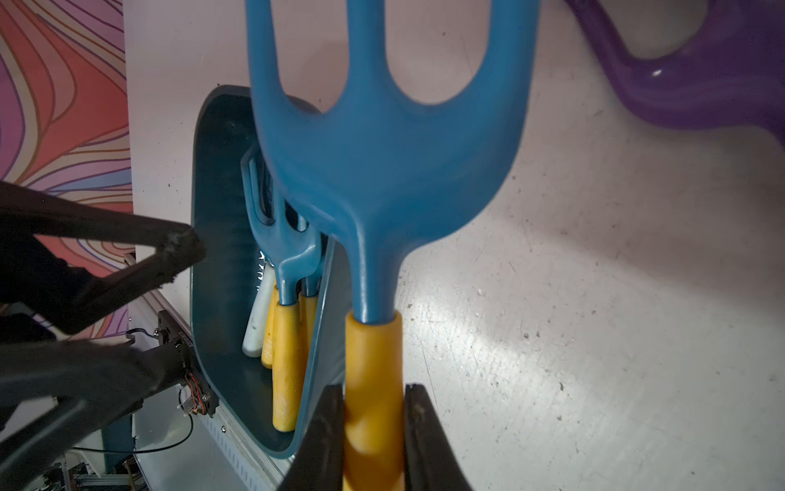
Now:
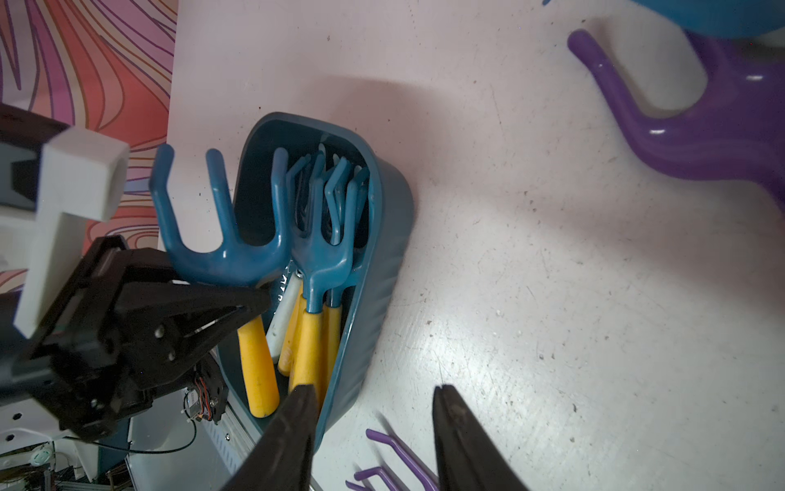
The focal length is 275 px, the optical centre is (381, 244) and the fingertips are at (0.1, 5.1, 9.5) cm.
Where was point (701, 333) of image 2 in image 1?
[695, 301]
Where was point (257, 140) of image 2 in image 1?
[212, 120]
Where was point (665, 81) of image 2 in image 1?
[658, 13]
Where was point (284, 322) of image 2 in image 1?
[263, 314]
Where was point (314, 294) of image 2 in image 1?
[285, 285]
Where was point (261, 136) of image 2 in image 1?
[213, 114]
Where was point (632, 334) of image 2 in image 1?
[621, 307]
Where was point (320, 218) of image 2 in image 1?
[283, 204]
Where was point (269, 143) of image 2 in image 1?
[224, 122]
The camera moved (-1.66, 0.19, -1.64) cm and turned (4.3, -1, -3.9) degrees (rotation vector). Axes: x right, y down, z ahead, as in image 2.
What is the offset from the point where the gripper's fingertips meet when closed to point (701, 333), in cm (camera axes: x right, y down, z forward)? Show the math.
Match in image 1: (695, 301)
Lens distortion: small, but non-square pixels can throw off triangulation
Depth ~ 13.1 cm
Right of the camera ~ 15.3 cm
Down from the camera ~ 3.9 cm
From the fingertips = (right, down, depth) - fingertips = (15.3, 3.9, 13.1) - (0.1, 5.1, 9.5) = (15.2, -1.2, 3.6) cm
Between the fingers? no
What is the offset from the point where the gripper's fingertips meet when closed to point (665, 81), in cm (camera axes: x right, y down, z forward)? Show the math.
Match in image 1: (658, 13)
Lens distortion: small, but non-square pixels can throw off triangulation
Depth ~ 13.6 cm
Right of the camera ~ 14.1 cm
Down from the camera ~ -7.5 cm
From the fingertips = (right, down, depth) - fingertips = (14.1, -7.5, 13.6) - (0.1, 5.1, 9.5) = (14.0, -12.6, 4.1) cm
Between the fingers? no
